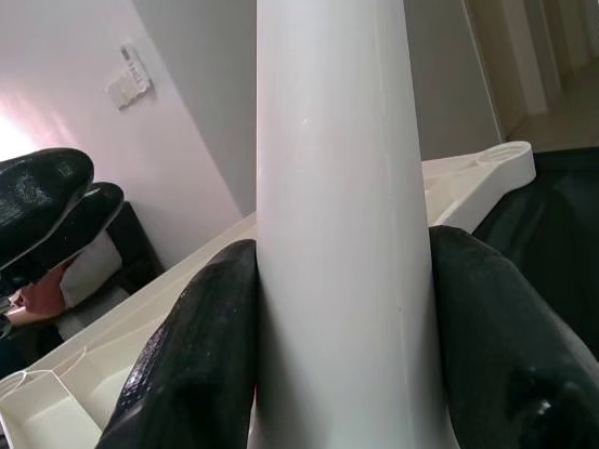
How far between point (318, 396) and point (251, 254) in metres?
0.030

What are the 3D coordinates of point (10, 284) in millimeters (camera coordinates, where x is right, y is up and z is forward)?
(-125, -26, 191)

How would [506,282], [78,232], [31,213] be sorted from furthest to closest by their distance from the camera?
[78,232], [31,213], [506,282]

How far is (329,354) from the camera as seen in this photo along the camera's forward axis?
7.3cm

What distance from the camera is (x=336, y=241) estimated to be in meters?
0.076

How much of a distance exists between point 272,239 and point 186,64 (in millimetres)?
889

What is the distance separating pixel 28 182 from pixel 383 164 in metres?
0.101

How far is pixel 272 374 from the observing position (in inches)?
3.02

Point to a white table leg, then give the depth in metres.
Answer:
(340, 218), 0.076 metres

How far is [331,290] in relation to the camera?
0.074m

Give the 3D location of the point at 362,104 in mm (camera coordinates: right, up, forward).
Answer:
(11, 22, 80)

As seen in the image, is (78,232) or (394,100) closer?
(394,100)

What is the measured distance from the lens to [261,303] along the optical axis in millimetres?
82

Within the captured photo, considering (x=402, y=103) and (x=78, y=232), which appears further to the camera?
(x=78, y=232)

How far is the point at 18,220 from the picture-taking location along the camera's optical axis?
12.2 centimetres

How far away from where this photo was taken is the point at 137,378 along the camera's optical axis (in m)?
0.061

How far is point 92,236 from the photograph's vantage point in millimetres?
206
